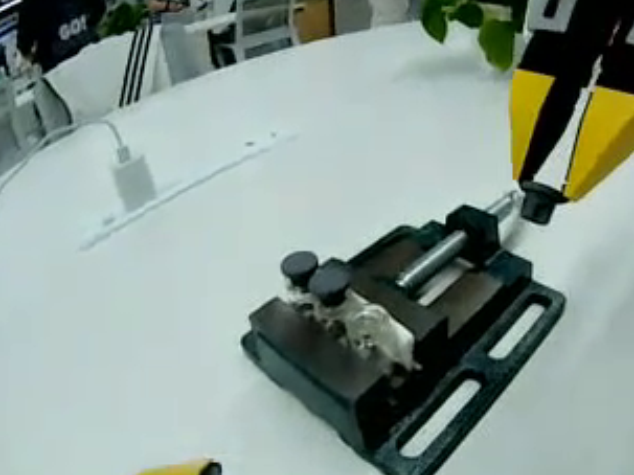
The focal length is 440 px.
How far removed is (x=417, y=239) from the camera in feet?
0.915

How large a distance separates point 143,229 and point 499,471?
37.7 cm

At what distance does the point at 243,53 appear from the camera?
307.0 centimetres

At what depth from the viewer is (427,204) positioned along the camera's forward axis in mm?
361

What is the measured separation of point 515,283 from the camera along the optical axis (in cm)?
23.4

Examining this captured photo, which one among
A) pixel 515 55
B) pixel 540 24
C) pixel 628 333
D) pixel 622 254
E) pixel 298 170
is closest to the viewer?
pixel 540 24

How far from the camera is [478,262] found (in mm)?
252

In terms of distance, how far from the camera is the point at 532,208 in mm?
156

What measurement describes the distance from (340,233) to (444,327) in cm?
16.4

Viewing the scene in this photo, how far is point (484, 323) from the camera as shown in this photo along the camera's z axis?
22.2cm

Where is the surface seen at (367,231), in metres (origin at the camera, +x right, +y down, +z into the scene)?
(0.039, -0.005, 0.342)

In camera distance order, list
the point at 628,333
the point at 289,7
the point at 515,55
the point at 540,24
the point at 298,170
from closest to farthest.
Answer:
the point at 540,24 < the point at 628,333 < the point at 298,170 < the point at 515,55 < the point at 289,7

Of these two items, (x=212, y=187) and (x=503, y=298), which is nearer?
(x=503, y=298)

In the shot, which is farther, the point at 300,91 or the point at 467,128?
the point at 300,91

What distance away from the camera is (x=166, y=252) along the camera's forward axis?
37.4 cm

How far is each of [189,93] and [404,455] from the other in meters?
0.886

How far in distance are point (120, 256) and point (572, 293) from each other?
0.376 m

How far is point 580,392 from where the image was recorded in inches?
7.29

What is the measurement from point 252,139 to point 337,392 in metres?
0.445

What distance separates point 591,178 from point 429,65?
0.722m

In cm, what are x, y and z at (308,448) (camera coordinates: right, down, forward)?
(-0.9, 10.0, 19.8)

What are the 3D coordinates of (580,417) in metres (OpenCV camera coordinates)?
(0.123, 0.088, 0.173)

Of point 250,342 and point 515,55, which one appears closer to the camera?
point 250,342
